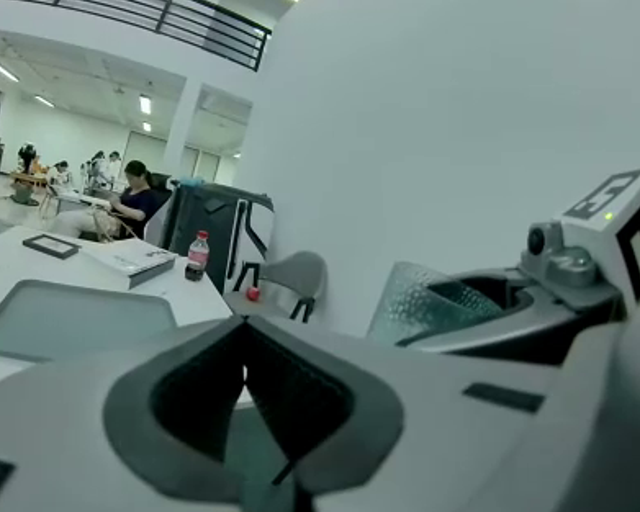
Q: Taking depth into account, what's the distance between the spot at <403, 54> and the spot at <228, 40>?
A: 2.78 metres
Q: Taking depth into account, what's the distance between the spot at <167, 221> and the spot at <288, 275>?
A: 1.41 metres
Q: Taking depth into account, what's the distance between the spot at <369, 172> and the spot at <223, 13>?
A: 3.23 metres
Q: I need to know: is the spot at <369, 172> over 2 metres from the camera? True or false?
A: False
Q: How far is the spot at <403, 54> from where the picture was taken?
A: 1.15 metres
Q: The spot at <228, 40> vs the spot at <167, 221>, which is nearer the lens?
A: The spot at <167, 221>
